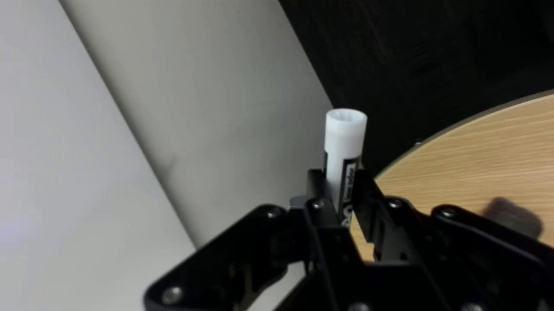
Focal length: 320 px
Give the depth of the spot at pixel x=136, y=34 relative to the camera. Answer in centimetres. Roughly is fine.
The camera is separated from the spot at pixel x=136, y=34 by 54 cm.
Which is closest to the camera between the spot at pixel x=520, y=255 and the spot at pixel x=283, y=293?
Of the spot at pixel x=520, y=255 and the spot at pixel x=283, y=293, the shallower in depth is the spot at pixel x=520, y=255.
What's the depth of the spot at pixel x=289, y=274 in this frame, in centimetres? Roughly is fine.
The spot at pixel x=289, y=274 sits 62 cm from the camera.
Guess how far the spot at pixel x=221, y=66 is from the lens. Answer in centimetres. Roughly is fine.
Along the camera's viewing axis, the spot at pixel x=221, y=66 is 69 cm out.
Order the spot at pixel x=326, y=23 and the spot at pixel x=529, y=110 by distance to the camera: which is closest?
When the spot at pixel x=326, y=23 and the spot at pixel x=529, y=110 are compared by distance to the camera, the closer is the spot at pixel x=529, y=110.
